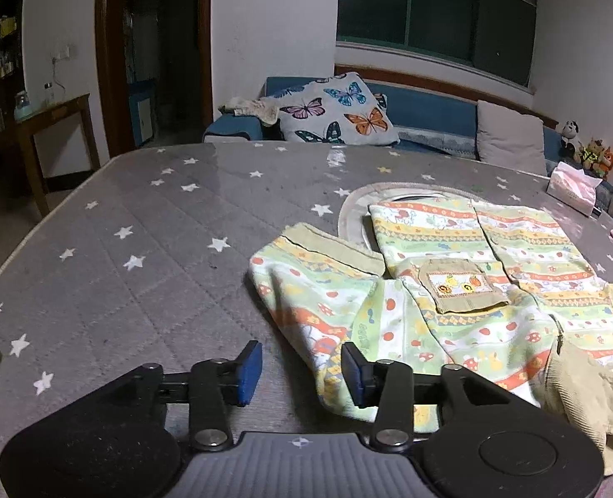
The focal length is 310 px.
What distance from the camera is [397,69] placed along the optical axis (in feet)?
6.953

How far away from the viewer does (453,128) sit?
1.804 meters

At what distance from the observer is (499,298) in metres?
0.252

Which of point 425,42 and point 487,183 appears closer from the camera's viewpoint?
point 487,183

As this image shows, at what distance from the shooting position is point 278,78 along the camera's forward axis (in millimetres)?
1702

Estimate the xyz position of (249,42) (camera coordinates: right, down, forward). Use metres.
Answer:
(-0.350, -1.310, 1.625)

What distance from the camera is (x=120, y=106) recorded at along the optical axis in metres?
1.909

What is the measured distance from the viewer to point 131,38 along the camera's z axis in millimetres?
2656

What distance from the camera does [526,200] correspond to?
0.476m

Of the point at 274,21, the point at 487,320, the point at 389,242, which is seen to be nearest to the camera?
the point at 487,320

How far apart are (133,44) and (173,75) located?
0.785m

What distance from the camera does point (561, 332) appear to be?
191 millimetres

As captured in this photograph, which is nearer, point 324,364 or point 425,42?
point 324,364

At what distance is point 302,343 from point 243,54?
2010 mm

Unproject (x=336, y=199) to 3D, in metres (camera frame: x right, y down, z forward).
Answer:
(0.039, -0.065, 0.400)

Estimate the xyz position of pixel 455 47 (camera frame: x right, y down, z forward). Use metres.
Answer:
(1.352, -1.879, 2.169)

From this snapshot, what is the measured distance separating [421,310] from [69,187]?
2.847 m

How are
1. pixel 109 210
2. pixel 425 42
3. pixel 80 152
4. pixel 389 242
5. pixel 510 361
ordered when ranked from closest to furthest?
pixel 510 361 < pixel 389 242 < pixel 109 210 < pixel 80 152 < pixel 425 42

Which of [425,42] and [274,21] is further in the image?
[425,42]

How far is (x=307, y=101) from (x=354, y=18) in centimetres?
134.4

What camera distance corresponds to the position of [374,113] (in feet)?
5.062

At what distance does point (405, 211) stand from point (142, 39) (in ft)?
13.307

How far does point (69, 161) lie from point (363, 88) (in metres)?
2.273
